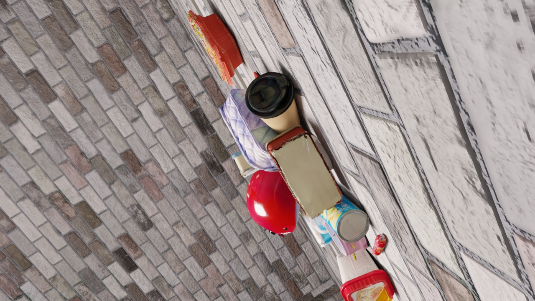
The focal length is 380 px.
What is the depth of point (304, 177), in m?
0.702
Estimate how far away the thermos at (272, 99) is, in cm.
73.6
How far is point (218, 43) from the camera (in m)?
1.008
